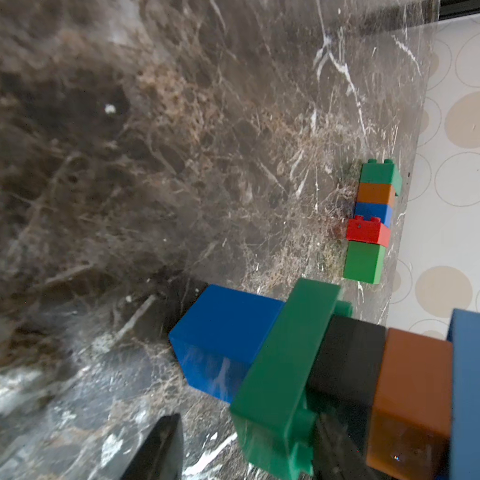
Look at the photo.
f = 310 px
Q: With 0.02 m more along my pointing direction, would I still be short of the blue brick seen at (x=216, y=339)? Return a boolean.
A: true
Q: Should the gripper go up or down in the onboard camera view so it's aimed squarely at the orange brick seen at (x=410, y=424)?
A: up
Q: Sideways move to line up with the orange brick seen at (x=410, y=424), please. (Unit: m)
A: 0.045 to the right
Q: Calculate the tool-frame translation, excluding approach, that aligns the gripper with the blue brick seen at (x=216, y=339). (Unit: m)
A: 0.011 to the left and 0.005 up
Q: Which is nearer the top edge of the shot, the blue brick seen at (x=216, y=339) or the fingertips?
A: the blue brick seen at (x=216, y=339)
